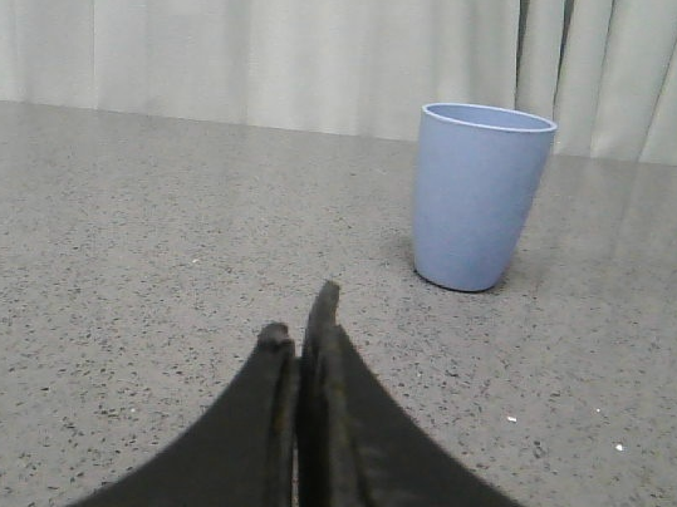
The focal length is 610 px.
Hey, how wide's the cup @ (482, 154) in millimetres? Probably around 68 mm.
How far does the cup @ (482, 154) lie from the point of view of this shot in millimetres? About 341 mm from the camera.
